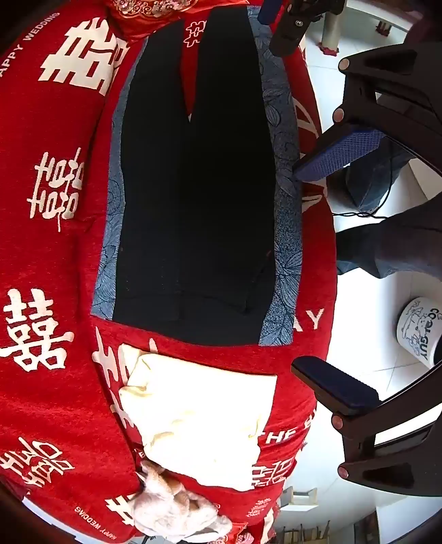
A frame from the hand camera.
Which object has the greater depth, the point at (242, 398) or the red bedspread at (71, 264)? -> My answer is the red bedspread at (71, 264).
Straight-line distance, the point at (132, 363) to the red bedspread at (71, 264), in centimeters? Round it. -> My estimate is 25 cm.
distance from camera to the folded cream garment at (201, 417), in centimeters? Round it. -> The depth is 34 cm.
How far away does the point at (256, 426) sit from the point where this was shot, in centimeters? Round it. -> About 31 cm.
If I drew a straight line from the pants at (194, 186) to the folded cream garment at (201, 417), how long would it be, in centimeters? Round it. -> It comes to 42 cm.
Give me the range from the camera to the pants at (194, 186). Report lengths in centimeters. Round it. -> It's roughly 29 cm from the lens.
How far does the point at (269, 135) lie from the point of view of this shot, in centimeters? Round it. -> The point at (269, 135) sits about 26 cm away.
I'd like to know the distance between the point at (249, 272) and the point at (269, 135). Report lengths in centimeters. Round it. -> Roughly 20 cm in a straight line.
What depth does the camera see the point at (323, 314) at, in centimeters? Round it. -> 32 cm.
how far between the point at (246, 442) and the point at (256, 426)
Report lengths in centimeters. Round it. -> Roughly 6 cm in a straight line.
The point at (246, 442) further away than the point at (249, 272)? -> yes
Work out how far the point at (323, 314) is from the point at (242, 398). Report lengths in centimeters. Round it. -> Approximately 20 cm.
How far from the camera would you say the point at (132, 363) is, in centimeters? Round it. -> Its depth is about 37 cm.
